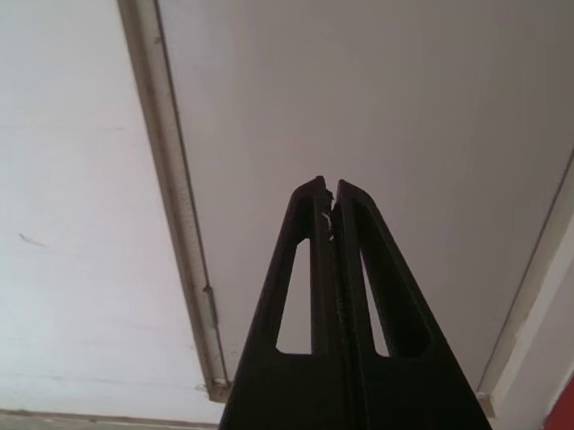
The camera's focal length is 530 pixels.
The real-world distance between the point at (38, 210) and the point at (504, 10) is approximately 64.6 centimetres.
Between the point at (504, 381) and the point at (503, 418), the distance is 10.4 centimetres.
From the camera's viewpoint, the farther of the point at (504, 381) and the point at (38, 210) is the point at (504, 381).
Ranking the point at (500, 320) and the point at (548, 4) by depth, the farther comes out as the point at (500, 320).
